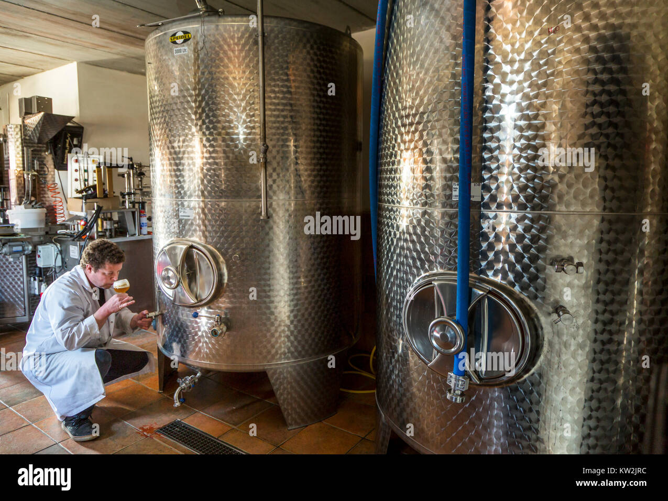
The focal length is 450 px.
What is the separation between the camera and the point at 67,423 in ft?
9.86

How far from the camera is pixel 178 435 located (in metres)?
3.00

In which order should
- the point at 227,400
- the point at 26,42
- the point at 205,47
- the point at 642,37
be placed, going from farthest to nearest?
the point at 26,42
the point at 227,400
the point at 205,47
the point at 642,37

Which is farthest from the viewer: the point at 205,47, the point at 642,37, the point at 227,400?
the point at 227,400

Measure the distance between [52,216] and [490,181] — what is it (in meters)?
6.46

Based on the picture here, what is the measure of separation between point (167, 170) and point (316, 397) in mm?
1910

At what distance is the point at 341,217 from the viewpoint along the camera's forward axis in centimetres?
326

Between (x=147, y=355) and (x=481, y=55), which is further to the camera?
(x=147, y=355)

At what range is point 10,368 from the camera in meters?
4.13

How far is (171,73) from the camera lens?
296 centimetres

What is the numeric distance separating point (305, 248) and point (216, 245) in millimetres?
591

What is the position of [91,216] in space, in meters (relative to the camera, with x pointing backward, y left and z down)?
(-5.06, 2.73, -0.38)

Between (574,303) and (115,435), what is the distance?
290cm

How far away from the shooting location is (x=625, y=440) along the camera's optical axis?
5.54 ft

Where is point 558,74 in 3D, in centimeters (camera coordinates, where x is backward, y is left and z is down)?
(-158, -79, -62)

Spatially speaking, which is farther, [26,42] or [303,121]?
[26,42]

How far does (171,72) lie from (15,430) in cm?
264

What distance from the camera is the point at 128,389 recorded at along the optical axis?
12.1 feet

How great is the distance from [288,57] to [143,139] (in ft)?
15.4

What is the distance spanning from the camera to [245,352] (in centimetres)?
303

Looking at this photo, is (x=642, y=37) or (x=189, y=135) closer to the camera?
(x=642, y=37)

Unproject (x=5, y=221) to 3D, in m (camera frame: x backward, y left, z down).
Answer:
(-6.52, 4.78, -0.42)

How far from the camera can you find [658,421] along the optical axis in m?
1.67
